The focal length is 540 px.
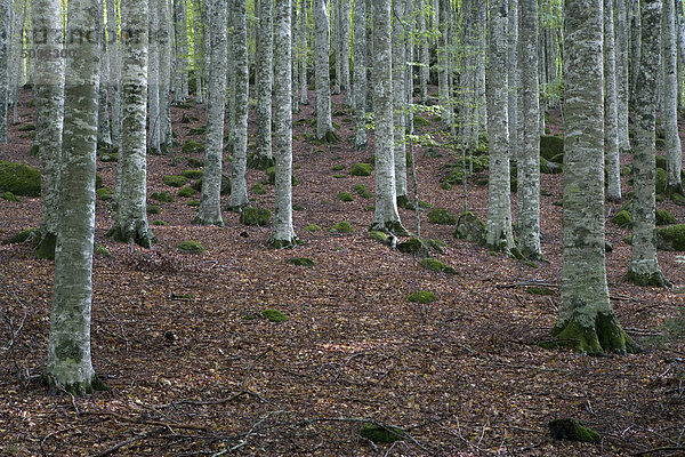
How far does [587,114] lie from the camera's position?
636 centimetres

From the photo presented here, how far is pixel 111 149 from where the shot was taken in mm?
21344

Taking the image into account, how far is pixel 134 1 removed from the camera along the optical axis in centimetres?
902

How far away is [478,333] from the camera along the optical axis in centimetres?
721

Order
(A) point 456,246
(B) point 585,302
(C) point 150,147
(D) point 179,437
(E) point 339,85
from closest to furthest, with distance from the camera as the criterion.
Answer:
(D) point 179,437, (B) point 585,302, (A) point 456,246, (C) point 150,147, (E) point 339,85

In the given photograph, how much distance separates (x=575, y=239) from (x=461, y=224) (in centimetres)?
806

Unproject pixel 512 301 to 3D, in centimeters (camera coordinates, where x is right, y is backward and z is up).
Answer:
(282, -902, -121)

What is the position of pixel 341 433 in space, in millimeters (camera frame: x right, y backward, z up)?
(-4, -4254, -1610)

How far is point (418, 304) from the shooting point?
8.53 m

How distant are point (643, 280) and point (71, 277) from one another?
32.1 ft

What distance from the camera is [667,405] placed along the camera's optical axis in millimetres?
4586

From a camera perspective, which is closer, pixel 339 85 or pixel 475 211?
pixel 475 211

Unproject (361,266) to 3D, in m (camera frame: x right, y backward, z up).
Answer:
(0.36, -10.30, -0.73)

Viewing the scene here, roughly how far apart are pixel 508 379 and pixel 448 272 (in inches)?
202

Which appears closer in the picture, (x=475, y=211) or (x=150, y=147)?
(x=475, y=211)

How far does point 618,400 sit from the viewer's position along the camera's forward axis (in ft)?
15.9

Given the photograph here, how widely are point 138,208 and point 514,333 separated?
6.68 m

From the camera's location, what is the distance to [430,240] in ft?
41.5

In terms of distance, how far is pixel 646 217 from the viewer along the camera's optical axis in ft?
33.1

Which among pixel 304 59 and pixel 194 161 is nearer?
pixel 194 161

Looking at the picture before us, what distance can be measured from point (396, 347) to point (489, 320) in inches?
76.1

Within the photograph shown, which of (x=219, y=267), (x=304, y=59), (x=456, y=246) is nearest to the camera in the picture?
(x=219, y=267)

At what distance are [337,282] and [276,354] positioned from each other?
10.6 ft
